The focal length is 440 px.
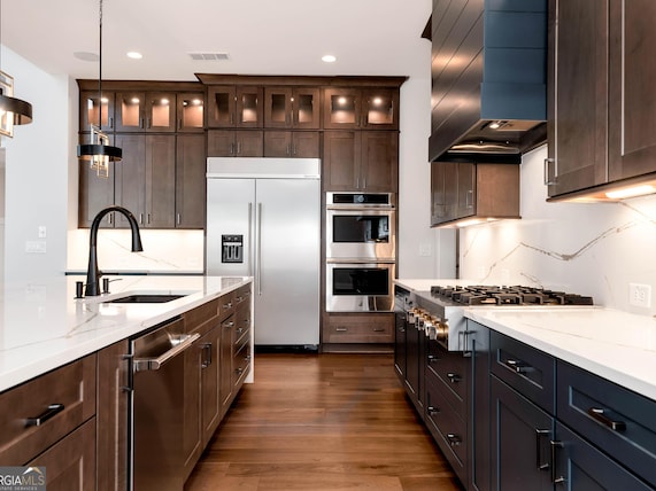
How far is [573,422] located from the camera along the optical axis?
1.13 m

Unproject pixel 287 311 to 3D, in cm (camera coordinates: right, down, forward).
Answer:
(-43, 71, 471)

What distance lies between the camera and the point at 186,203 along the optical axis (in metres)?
5.03

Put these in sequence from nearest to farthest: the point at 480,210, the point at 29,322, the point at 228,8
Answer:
the point at 29,322 → the point at 480,210 → the point at 228,8

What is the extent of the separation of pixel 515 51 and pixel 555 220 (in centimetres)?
98

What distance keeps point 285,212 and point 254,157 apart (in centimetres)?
70

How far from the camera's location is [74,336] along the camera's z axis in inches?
46.1

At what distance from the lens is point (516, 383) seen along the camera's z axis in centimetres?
147

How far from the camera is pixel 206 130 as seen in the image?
4.87 meters

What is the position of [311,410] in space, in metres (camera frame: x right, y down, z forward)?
(-0.11, 1.16, 3.08)

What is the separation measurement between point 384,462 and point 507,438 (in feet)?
3.23

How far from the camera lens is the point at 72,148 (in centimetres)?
492

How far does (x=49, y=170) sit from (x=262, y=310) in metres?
2.78

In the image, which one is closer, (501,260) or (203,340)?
(203,340)

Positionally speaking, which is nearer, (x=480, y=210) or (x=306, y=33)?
(x=480, y=210)

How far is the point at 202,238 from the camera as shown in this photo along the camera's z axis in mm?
5267

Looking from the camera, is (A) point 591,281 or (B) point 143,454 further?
(A) point 591,281

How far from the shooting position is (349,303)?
4745 millimetres

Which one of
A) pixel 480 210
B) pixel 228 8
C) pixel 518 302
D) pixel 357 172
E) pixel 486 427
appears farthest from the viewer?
pixel 357 172

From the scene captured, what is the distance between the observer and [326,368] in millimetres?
4131

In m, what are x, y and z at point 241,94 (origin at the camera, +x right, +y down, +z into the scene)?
(-0.94, -1.66, 4.84)

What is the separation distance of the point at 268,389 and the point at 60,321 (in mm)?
2355

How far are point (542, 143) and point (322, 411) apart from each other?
222cm
